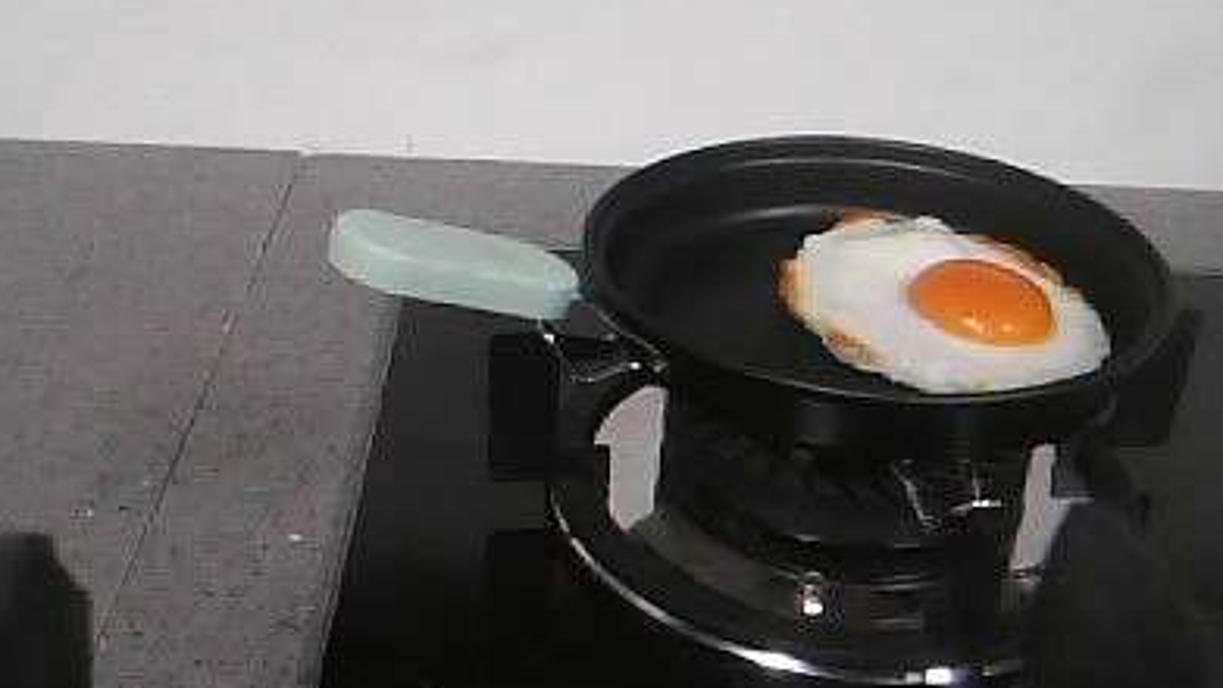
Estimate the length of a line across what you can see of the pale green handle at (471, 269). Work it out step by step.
True span ≈ 6.4 cm
Opposite edges: (329, 241), (578, 291)
Span in the image = √((578 − 329)² + (291 − 241)²) = 254 px
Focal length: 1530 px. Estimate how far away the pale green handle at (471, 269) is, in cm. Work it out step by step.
Depth = focal length × true span / span in the image = 1530 × 6.4 / 254 = 38.6 cm
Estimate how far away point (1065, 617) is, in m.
0.11
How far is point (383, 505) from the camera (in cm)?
46.5
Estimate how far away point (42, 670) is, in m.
0.10
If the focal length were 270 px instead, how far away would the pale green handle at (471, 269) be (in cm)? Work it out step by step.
Depth = focal length × true span / span in the image = 270 × 6.4 / 254 = 6.8 cm
